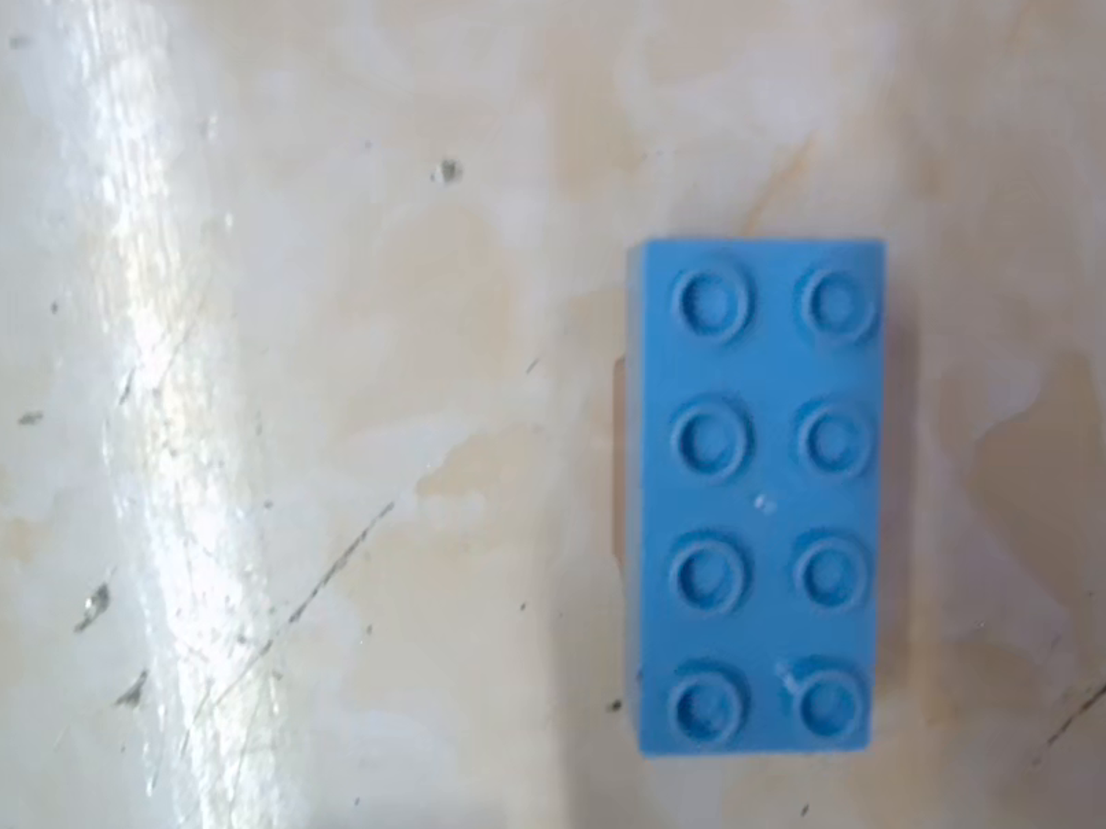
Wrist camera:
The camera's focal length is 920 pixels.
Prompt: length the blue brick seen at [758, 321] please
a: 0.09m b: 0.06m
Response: b

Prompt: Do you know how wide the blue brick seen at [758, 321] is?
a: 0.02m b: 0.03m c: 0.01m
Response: b

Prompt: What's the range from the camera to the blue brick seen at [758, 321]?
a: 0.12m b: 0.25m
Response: a

